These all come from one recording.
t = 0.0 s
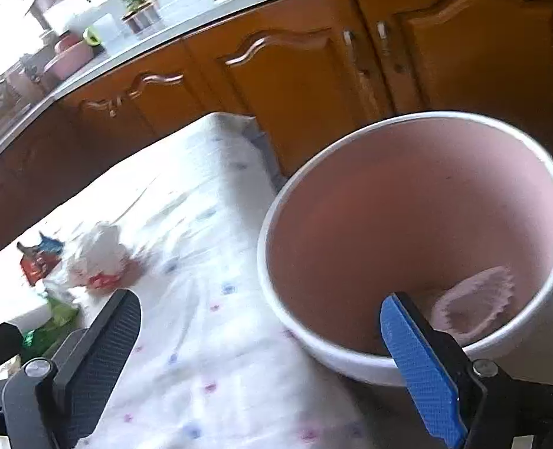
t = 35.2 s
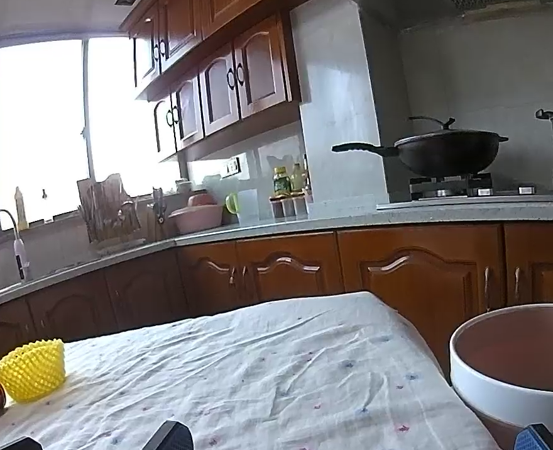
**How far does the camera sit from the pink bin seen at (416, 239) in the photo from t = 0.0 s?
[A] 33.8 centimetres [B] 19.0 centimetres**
A

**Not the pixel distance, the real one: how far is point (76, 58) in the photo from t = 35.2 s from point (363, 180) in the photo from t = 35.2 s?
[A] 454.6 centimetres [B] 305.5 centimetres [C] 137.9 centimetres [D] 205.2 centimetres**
D

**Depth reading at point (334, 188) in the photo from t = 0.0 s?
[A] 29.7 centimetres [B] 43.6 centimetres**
A

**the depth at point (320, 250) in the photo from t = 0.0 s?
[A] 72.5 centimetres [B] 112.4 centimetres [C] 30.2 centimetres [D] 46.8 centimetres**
C

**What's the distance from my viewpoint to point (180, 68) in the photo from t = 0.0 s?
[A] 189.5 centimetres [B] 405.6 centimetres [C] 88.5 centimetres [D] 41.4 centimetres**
C

